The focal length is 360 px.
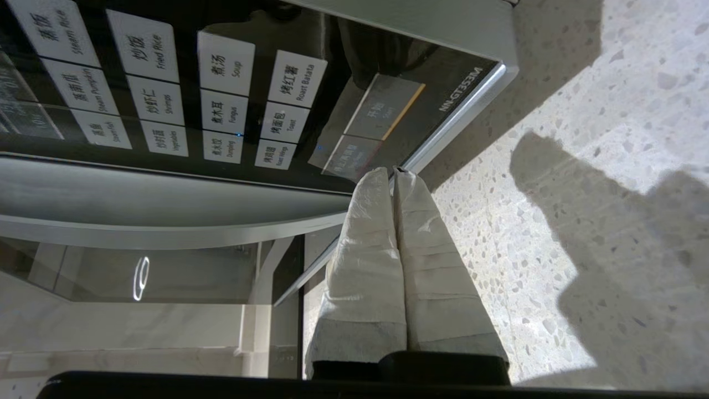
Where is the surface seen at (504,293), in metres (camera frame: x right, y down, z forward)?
(0.060, 0.037, 0.143)

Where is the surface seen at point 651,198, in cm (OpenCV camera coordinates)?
(8.0, -0.1, 9.5)

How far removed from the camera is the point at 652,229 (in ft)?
0.308

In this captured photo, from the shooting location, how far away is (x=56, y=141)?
0.418 feet

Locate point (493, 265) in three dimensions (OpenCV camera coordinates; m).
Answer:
(0.058, 0.027, 0.149)

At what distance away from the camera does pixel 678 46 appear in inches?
3.64

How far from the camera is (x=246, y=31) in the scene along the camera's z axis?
3.56 inches

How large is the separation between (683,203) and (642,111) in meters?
0.028

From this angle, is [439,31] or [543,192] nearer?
[439,31]

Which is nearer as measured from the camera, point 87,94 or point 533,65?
point 87,94

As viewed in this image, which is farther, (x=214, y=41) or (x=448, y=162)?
(x=448, y=162)

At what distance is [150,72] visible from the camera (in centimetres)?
10.1

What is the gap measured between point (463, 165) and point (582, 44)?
7.1cm

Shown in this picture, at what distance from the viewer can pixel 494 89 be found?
11.4cm

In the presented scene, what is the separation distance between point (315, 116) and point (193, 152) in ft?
0.176

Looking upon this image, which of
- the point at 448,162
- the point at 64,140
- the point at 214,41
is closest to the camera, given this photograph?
the point at 214,41

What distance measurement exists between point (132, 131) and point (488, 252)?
0.482 ft

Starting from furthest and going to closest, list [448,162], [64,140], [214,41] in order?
[448,162] > [64,140] > [214,41]

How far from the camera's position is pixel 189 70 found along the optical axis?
10.1cm

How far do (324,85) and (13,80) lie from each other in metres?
0.089

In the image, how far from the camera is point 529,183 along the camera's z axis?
135 mm

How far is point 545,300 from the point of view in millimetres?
124

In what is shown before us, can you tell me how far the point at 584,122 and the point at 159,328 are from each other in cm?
126.4
